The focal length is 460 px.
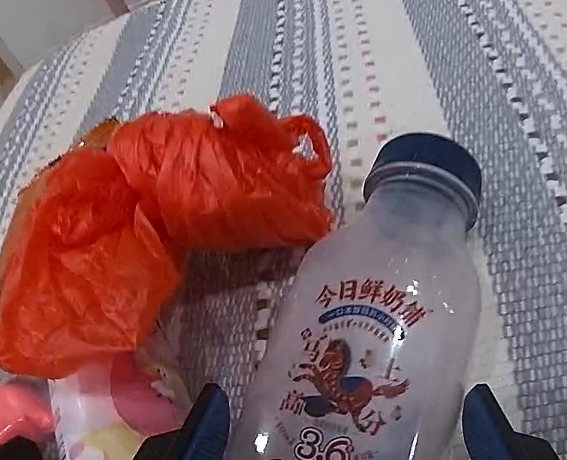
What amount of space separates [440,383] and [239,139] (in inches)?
3.64

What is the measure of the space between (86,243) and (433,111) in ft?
0.541

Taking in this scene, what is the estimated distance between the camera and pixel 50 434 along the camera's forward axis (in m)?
0.169

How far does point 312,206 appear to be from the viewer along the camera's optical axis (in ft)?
0.496

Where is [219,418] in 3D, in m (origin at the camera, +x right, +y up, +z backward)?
(-0.016, -0.045, -0.103)

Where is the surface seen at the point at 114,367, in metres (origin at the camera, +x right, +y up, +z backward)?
(-0.054, -0.041, -0.131)

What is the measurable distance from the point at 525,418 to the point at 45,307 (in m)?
0.147

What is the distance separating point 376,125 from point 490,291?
4.01 inches

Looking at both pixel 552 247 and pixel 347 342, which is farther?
pixel 552 247

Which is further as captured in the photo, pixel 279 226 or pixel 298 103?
pixel 298 103

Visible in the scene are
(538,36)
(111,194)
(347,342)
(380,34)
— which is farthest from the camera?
(380,34)

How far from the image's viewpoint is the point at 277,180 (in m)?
0.143

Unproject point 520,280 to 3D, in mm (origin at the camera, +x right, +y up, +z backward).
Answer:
(84, -17, -147)

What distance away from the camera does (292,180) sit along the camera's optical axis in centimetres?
14.7

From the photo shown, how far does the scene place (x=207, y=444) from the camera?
0.310 ft

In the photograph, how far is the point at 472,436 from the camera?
9.6 centimetres

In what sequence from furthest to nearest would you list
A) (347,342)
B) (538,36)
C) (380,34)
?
(380,34) > (538,36) > (347,342)

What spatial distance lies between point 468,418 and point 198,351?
0.111 meters

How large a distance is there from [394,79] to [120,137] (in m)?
0.148

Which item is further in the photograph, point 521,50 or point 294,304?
point 521,50

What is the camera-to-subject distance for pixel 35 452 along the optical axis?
0.495 ft

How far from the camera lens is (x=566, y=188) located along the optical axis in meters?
0.161

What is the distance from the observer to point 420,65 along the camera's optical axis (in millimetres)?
233
